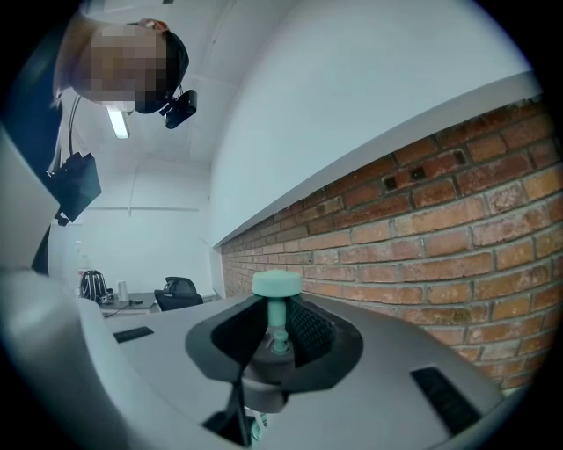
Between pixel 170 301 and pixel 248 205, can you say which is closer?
pixel 248 205

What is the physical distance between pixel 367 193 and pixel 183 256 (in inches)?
95.45

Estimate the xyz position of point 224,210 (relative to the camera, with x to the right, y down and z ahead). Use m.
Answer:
(-0.485, -0.163, 1.165)

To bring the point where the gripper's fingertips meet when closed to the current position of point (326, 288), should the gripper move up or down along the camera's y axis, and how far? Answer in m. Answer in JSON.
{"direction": "down", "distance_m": 0.169}

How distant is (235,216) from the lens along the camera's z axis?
0.888 meters

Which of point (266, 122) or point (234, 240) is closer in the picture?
point (266, 122)

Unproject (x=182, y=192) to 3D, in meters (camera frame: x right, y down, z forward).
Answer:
(-1.720, -0.658, 2.064)

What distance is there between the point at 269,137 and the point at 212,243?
70.73 inches

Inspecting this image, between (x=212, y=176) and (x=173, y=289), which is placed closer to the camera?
(x=173, y=289)

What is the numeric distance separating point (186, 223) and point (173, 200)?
0.479 m

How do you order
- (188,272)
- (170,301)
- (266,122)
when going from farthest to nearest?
(188,272) → (170,301) → (266,122)

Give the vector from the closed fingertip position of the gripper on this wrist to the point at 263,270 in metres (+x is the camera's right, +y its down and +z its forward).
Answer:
(-0.088, 0.228, 0.755)

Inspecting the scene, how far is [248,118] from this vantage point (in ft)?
2.437

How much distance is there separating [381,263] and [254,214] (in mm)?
528

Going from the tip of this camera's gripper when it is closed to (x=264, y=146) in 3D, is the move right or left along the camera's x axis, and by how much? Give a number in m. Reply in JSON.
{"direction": "left", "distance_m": 0.054}

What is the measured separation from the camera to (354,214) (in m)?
0.370

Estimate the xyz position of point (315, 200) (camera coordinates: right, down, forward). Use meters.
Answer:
(0.146, -0.107, 0.499)

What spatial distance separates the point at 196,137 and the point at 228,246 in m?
1.872

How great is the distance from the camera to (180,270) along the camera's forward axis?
1799mm

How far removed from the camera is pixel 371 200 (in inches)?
12.80

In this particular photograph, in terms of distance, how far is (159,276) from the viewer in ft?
5.202

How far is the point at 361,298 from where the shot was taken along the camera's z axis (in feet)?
1.103

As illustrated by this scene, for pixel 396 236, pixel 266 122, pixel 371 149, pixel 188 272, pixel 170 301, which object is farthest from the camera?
pixel 188 272

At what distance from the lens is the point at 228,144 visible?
47.32 inches

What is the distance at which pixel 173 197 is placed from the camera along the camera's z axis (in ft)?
6.424

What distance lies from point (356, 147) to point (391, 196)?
0.167 metres

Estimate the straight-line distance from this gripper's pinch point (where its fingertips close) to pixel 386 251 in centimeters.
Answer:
34.8
